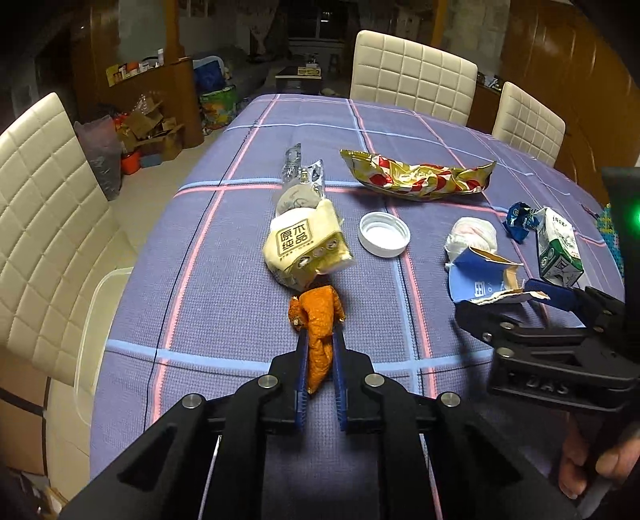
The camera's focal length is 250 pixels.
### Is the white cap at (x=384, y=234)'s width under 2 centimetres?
no

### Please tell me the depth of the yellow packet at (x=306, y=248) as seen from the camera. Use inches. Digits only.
5.4

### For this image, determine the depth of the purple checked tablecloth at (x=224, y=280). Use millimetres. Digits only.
156

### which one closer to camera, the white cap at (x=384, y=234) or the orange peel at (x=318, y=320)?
orange peel

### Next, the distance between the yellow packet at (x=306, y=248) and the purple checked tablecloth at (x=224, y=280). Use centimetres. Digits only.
6.3

